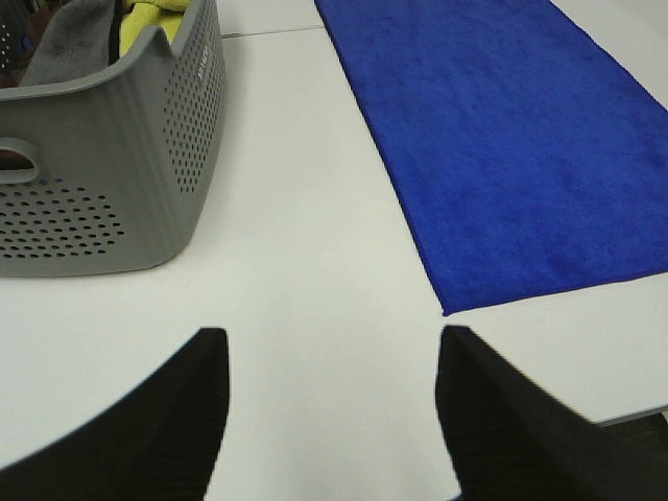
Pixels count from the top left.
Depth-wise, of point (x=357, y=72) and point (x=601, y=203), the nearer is point (x=601, y=203).
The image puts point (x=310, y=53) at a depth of 66.5 centimeters.
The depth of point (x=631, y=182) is 50.7 centimeters.
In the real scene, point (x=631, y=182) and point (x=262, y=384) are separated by 40.0 centimeters, point to point.
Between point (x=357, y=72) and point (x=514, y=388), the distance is 58.7 centimeters.
